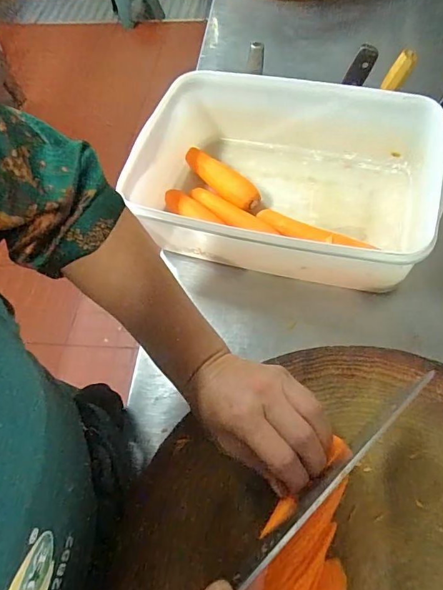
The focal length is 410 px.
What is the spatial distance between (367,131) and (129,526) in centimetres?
54.9

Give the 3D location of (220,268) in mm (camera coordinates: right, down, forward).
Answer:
(1, -38, 576)

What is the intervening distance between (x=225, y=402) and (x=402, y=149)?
464 mm

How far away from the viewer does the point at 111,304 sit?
361 mm

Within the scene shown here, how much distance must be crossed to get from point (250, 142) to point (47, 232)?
42.9 centimetres

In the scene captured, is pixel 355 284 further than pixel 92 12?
No

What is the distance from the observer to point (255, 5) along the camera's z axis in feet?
2.877

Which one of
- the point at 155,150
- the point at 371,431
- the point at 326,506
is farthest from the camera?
the point at 155,150

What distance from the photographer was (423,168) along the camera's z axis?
551 millimetres

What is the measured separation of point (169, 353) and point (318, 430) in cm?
14.0

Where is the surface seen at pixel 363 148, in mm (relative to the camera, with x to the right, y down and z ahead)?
(215, -222, 593)

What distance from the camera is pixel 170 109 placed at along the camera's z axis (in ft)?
2.103

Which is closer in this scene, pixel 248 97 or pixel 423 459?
pixel 423 459

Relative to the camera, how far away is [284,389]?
0.329 metres

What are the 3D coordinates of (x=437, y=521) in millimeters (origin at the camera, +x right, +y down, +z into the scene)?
(174, 181, 326)

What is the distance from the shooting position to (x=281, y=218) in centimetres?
56.2

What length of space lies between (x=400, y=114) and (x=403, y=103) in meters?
0.018

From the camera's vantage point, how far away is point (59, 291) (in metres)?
0.720

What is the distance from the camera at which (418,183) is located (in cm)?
55.5

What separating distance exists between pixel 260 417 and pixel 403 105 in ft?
1.471

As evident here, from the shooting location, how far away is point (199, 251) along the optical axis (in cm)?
56.3

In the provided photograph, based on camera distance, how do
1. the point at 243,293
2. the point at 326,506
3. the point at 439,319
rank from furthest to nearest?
the point at 243,293 > the point at 439,319 > the point at 326,506

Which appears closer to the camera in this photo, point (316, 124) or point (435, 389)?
point (435, 389)
